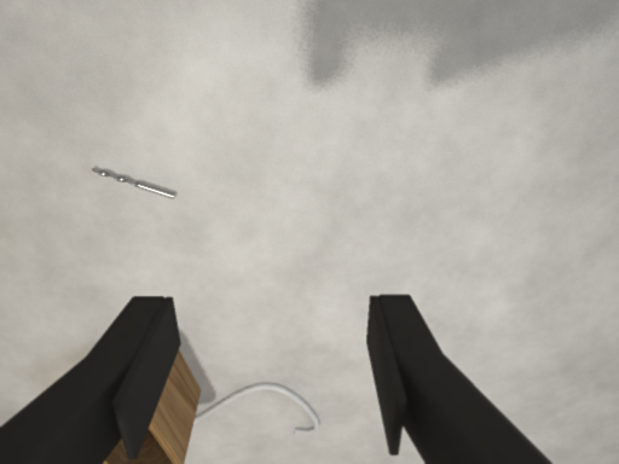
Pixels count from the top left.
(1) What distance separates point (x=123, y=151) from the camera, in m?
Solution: About 0.267 m from the camera.
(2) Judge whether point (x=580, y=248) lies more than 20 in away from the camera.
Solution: no
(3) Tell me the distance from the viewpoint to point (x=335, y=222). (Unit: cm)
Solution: I'd estimate 29.8 cm.
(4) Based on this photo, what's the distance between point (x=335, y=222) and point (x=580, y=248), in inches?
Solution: Straight line: 7.5 in.
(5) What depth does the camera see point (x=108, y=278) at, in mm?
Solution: Close to 316 mm.
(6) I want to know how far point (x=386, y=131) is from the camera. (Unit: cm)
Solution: 26.6 cm from the camera.
